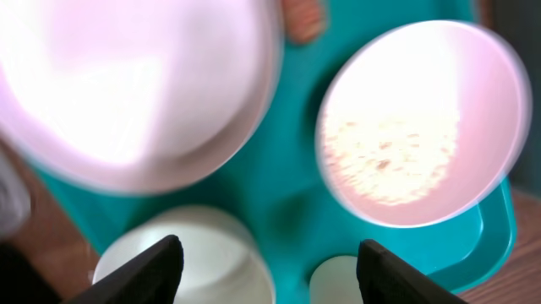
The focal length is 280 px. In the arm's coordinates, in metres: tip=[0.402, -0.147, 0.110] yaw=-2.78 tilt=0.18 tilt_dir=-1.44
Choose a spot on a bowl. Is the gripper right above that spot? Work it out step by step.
Bowl: pixel (438, 67)
Spot straight below the gripper: (263, 155)
Gap right in the image ≈ 0.101 m
Gap up in the image ≈ 0.063 m
Image right, in the arm's axes = (cos(yaw), sin(yaw)) = (cos(-2.78), sin(-2.78)) = (-0.935, -0.354)
Image up, in the arm's axes = (-sin(yaw), cos(yaw)) = (0.354, -0.935)
Move = gap right × image right + gap up × image up = 0.101 × (-0.935, -0.354) + 0.063 × (0.354, -0.935) = (-0.072, -0.095) m
Target = tip + move = (0.402, -0.147) + (-0.072, -0.095) = (0.330, -0.242) m
Length of the move = √((-0.072)² + (-0.095)²) = 0.119 m
Lined up (within 0.02 m)? 0.119 ≥ 0.02, so no
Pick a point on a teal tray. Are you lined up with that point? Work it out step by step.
Teal tray: pixel (265, 187)
Spot straight below the gripper: (263, 155)
Gap right in the image ≈ 0.001 m
Gap up in the image ≈ -0.025 m
Image right, in the arm's axes = (cos(yaw), sin(yaw)) = (cos(-2.78), sin(-2.78)) = (-0.935, -0.354)
Image up, in the arm's axes = (-sin(yaw), cos(yaw)) = (0.354, -0.935)
Move = gap right × image right + gap up × image up = 0.001 × (-0.935, -0.354) + (-0.025) × (0.354, -0.935) = (-0.010, 0.023) m
Target = tip + move = (0.402, -0.147) + (-0.010, 0.023) = (0.392, -0.124) m
Length of the move = √((-0.010)² + 0.023²) = 0.025 m
Lined up (within 0.02 m)? 0.025 ≥ 0.02, so no
